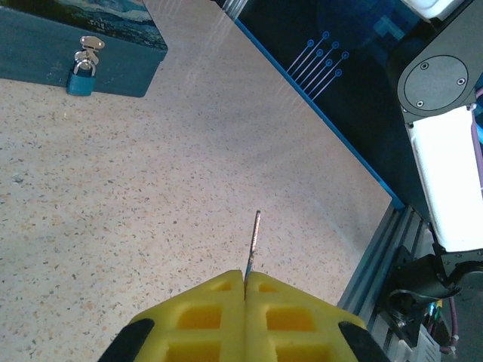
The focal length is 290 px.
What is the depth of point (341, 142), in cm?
71.7
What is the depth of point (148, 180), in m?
0.31
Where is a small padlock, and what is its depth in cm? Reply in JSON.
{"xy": [81, 82], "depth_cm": 32.1}
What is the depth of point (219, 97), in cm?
50.7
